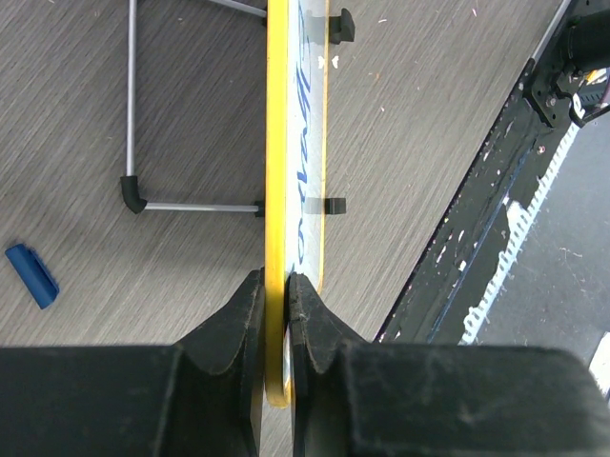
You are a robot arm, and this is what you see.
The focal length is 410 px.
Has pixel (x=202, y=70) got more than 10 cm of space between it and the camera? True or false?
True.
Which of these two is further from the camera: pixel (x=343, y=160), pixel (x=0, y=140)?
Pixel (x=343, y=160).
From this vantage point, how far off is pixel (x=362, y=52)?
36.2 cm.
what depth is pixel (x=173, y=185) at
28.9 cm.
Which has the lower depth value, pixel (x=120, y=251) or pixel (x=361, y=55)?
Pixel (x=120, y=251).
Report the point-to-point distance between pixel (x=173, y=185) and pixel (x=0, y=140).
10.6 cm.
